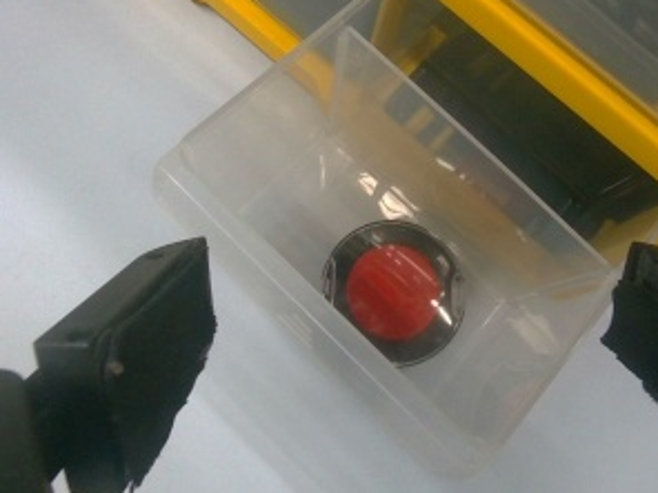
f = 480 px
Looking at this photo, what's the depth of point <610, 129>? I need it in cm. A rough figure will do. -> 14 cm
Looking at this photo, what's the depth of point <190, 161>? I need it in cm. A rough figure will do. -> 14 cm
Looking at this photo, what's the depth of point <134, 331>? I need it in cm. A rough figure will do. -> 7 cm
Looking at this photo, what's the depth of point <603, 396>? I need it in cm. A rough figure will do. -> 23 cm
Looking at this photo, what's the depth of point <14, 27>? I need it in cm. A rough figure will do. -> 25 cm
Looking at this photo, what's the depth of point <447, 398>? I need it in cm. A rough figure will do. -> 22 cm
